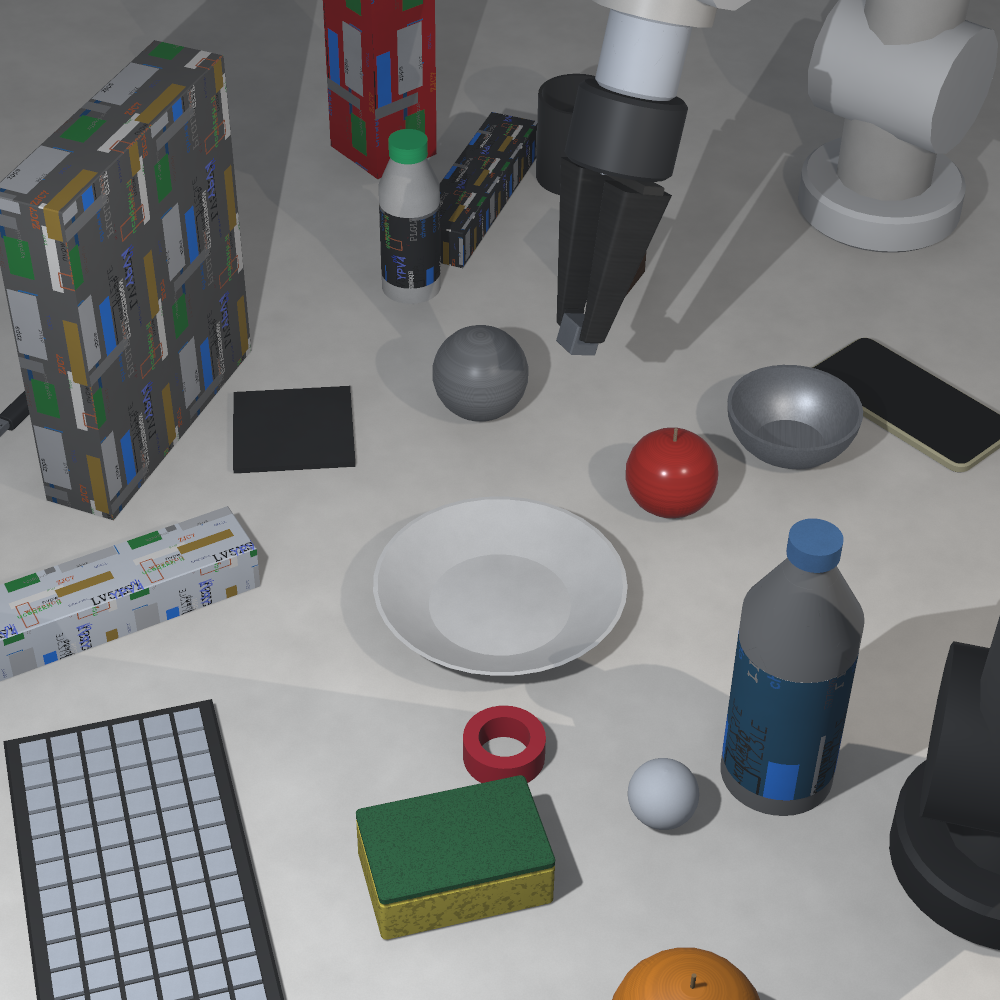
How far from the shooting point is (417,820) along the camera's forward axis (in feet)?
3.643

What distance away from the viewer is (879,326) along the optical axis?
1533mm

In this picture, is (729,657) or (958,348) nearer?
(729,657)

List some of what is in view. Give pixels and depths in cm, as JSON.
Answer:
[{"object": "cube", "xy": [573, 335], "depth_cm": 130.8}, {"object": "ball", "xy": [663, 793], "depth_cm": 113.0}]

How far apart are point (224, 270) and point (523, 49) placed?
1.835 feet

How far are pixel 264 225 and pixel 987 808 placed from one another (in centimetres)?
84.7

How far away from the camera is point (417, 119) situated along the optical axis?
167.3 cm

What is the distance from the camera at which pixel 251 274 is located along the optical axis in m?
1.575

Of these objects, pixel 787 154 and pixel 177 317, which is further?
pixel 787 154

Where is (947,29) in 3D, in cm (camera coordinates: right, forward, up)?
(35.1, 150.9, 36.9)

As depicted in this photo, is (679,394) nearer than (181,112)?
No

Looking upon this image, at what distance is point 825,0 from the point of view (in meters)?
1.934

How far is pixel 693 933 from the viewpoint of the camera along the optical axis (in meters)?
1.103

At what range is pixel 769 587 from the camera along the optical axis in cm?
108.2

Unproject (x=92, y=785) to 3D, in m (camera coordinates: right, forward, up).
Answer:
(-0.245, 1.156, -0.172)

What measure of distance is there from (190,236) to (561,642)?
390 mm

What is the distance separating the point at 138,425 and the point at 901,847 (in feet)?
1.959

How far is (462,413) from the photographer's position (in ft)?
4.632
